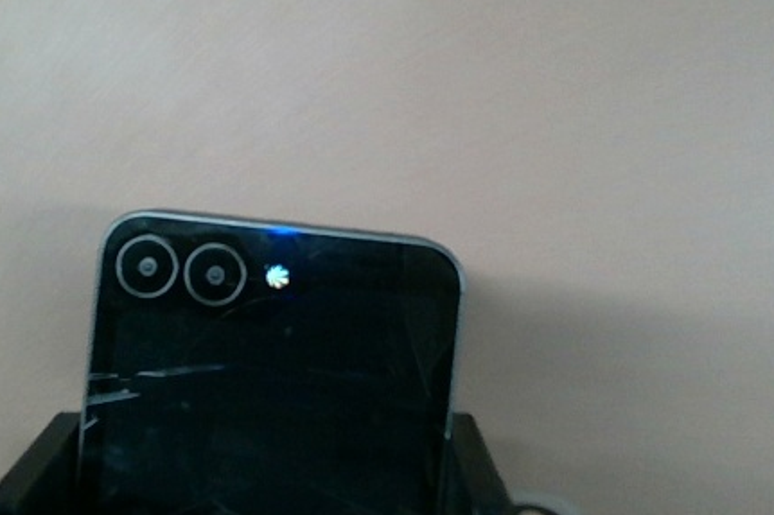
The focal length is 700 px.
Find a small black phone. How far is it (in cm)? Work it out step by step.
Location: (264, 427)
Edges: (82, 409), (442, 443)
Size in pixels = sqrt((442 - 82)**2 + (443 - 409)**2) = 362 px
Real size ~ 7.2 cm
Distance from the camera = focal length * real size / size in pixels = 700 * 7.2 / 362 = 13.9 cm
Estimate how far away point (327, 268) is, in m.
0.140
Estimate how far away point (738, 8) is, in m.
0.186
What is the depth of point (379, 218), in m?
0.185
